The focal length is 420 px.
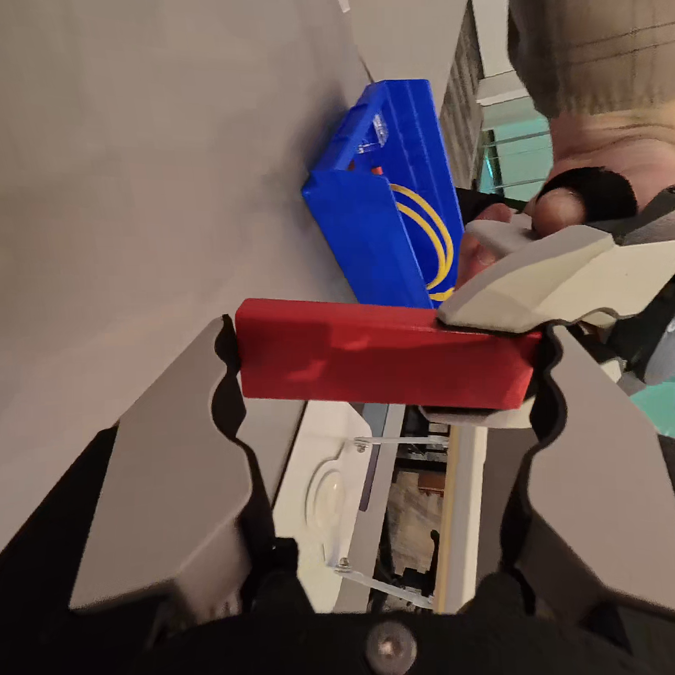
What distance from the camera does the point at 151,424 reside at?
91mm

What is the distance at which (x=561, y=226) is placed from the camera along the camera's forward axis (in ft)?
0.46

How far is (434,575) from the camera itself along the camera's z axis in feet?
5.12

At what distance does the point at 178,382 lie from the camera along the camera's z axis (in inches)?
4.09

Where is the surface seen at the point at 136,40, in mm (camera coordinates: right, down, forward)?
(-126, -190, 301)

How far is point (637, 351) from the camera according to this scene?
161 millimetres

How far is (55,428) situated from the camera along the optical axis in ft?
0.81

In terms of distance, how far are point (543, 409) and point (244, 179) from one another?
0.35 metres

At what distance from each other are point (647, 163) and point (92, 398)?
314 mm

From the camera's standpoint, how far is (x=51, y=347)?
0.25m

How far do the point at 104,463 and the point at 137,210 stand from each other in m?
0.25

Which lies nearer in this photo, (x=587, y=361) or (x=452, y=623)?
(x=452, y=623)

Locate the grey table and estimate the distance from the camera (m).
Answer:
(103, 128), 0.279 m

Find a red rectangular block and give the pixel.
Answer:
(375, 356)

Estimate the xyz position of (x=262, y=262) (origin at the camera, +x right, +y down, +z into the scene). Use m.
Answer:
(-0.065, -0.066, 0.395)

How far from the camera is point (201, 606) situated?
65mm

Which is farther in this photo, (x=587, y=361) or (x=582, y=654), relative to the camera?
(x=587, y=361)

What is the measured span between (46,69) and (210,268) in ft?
0.46

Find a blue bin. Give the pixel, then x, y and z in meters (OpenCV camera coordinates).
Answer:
(375, 193), at (0.039, -0.135, 0.407)
